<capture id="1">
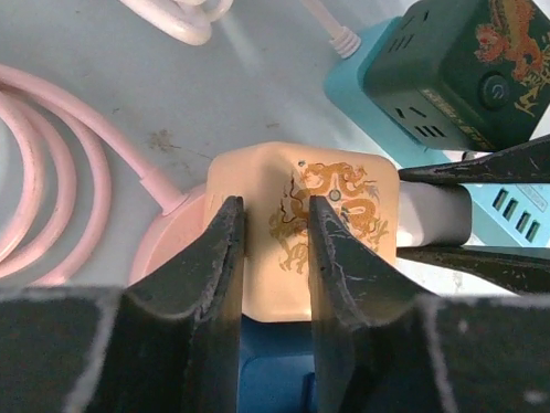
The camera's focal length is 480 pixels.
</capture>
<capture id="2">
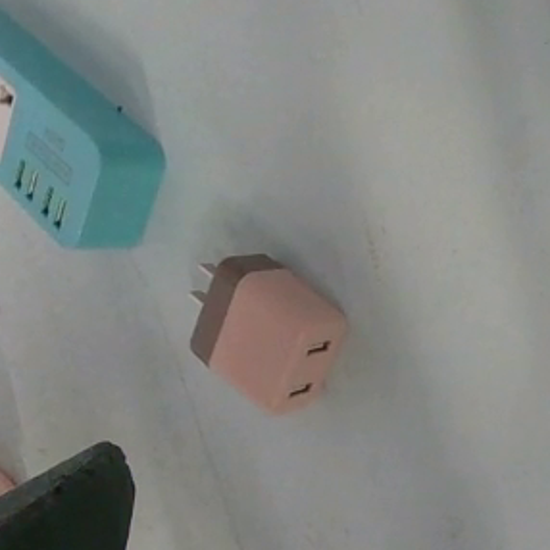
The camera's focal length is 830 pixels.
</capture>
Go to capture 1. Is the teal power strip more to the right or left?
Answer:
right
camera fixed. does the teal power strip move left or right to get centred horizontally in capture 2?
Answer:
right
